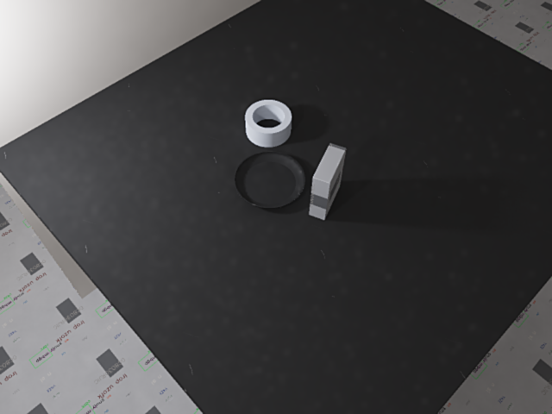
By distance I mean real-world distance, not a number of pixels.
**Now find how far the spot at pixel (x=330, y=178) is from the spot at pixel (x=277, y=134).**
0.243 metres

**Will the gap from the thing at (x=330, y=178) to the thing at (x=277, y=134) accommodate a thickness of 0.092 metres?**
Yes

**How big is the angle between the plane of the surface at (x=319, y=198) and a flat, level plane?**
90 deg

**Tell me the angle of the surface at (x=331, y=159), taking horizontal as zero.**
0 deg

